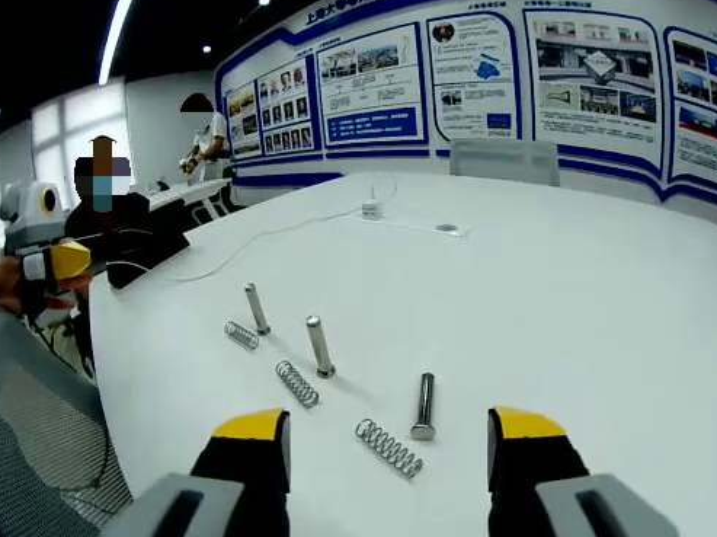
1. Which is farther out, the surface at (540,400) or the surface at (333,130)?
The surface at (333,130)
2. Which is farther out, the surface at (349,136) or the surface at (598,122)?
The surface at (349,136)
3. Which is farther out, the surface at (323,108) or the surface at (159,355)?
The surface at (323,108)
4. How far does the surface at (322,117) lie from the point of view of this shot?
About 2.81 metres
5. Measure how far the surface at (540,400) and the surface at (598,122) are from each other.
About 2.06 metres
